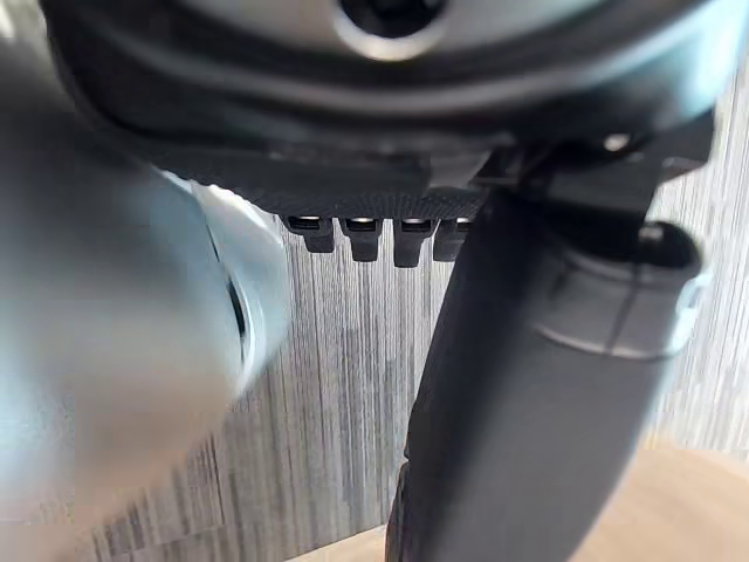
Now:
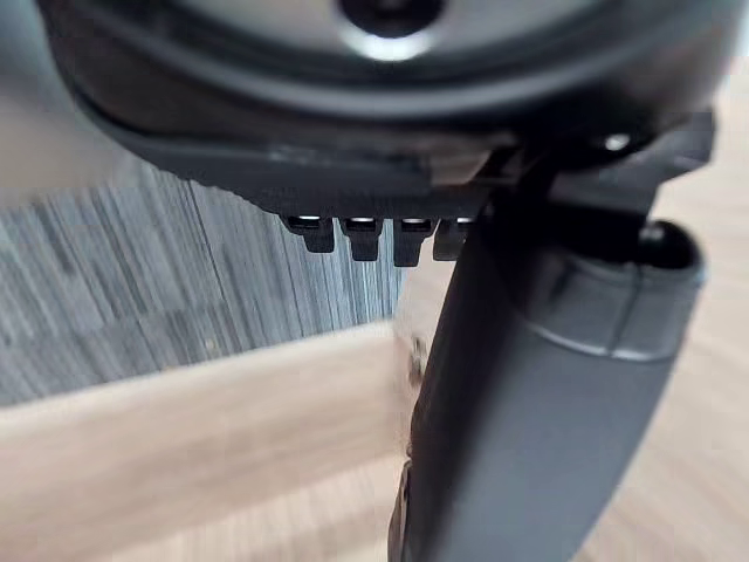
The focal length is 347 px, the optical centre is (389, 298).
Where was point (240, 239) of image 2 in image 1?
[257, 474]
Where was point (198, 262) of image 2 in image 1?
[213, 501]
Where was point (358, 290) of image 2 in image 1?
[365, 509]
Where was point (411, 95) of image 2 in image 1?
moved
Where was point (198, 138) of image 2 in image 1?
on the gripper
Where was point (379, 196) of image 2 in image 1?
on the gripper
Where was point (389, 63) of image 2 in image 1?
moved
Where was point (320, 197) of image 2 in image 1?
on the gripper
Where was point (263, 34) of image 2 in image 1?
on the gripper
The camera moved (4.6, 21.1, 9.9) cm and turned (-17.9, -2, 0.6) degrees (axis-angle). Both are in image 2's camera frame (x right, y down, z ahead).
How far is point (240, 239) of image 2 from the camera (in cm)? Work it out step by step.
In image 1: (257, 474)
Lens distortion: small
Corrected for the turn = (257, 474) rotated by (17.9, 2, -0.6) degrees = (284, 353)
Shift in y = 353 - 239 = 114 px
Pixels from centre = 353 - 298 = 55 px
Depth = (focal length × move down - pixels from centre × move ahead) / shift = (347 × 21.1 - 55 × 9.9) / 114 = (7321.7 - 544.5) / 114 = 6777.2 / 114 = 59.4 cm
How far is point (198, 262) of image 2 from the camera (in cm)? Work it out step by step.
In image 1: (213, 501)
Lens distortion: small
Corrected for the turn = (213, 501) rotated by (17.9, 2, -0.6) degrees = (249, 374)
Shift in y = 374 - 262 = 112 px
Pixels from centre = 374 - 298 = 76 px
Depth = (focal length × move down - pixels from centre × move ahead) / shift = (347 × 21.1 - 76 × 9.9) / 112 = (7321.7 - 752.4) / 112 = 6569.3 / 112 = 58.7 cm
